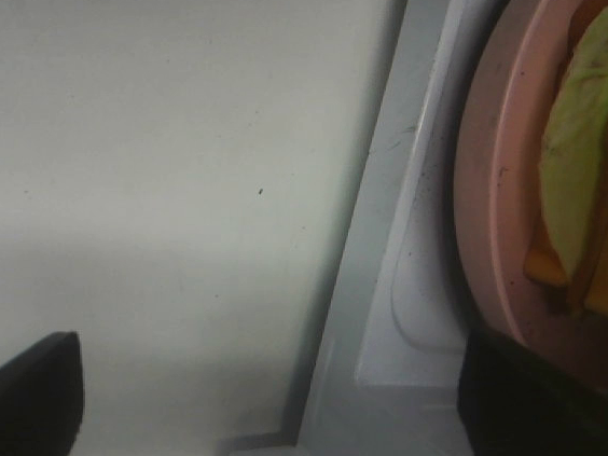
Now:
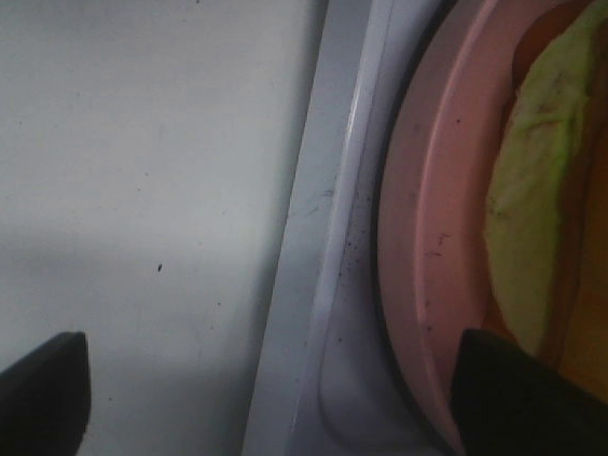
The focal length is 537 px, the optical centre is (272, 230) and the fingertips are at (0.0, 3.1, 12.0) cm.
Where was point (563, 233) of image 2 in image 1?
[604, 169]
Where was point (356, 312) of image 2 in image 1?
[424, 233]
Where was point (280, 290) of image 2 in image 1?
[362, 212]
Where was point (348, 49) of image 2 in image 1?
[433, 11]
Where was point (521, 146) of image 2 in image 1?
[574, 94]
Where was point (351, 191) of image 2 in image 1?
[430, 129]
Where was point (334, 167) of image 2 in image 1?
[417, 108]
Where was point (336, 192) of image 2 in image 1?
[418, 128]
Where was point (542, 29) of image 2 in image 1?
out of view
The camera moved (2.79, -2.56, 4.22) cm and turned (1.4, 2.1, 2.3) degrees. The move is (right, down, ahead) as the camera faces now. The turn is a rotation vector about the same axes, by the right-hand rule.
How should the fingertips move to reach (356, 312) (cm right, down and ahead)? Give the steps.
Same point in image 1: (424, 233)
Lens distortion: small
With the camera's turn undone = (424, 233) rotated by (-1.4, -2.1, -2.3) degrees = (403, 240)
Shift in y = 240 - 312 = -72 px
Pixels from centre = 240 - 230 = 10 px
Depth = (focal length * move down - pixels from centre * move ahead) / shift = (537 * (-2.56) - 10 * 4.22) / (-72) = (-1374.72 - 42.2) / (-72) = -1416.92 / (-72) = 19.7 cm
Right of the camera = (x - centre x) * depth / focal length = (356 - 272) * 19.7 / 537 = 3.1 cm
Down from the camera = (y - centre y) * depth / focal length = (312 - 230) * 19.7 / 537 = 3.0 cm
Offset = (right, down, depth) - fingertips = (3.1, 3.0, 19.7) - (0.0, 3.1, 12.0) = (3.1, -0.1, 7.7) cm
Would closing now pinch that exact spot? no
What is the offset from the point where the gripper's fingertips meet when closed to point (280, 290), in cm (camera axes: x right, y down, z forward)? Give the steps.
Same point in image 1: (362, 212)
Lens distortion: small
With the camera's turn undone = (362, 212) rotated by (-1.4, -2.1, -2.3) degrees = (341, 222)
Shift in y = 222 - 290 = -68 px
Pixels from centre = 222 - 230 = -8 px
Depth = (focal length * move down - pixels from centre * move ahead) / shift = (537 * (-2.56) - (-8) * 4.22) / (-68) = (-1374.72 - (-33.76)) / (-68) = -1340.96 / (-68) = 19.7 cm
Right of the camera = (x - centre x) * depth / focal length = (280 - 272) * 19.7 / 537 = 0.3 cm
Down from the camera = (y - centre y) * depth / focal length = (290 - 230) * 19.7 / 537 = 2.2 cm
Offset = (right, down, depth) - fingertips = (0.3, 2.2, 19.7) - (0.0, 3.1, 12.0) = (0.3, -0.9, 7.7) cm
Would closing now pinch that exact spot? no
